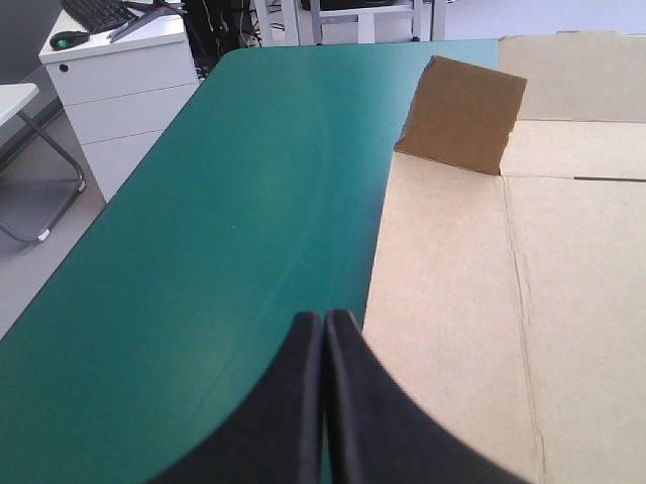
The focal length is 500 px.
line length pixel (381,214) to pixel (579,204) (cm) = 16
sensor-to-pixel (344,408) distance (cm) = 8
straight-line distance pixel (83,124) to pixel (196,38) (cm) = 84
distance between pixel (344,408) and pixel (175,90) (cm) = 155
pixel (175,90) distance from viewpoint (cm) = 151
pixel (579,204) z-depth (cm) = 40
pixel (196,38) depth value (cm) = 217
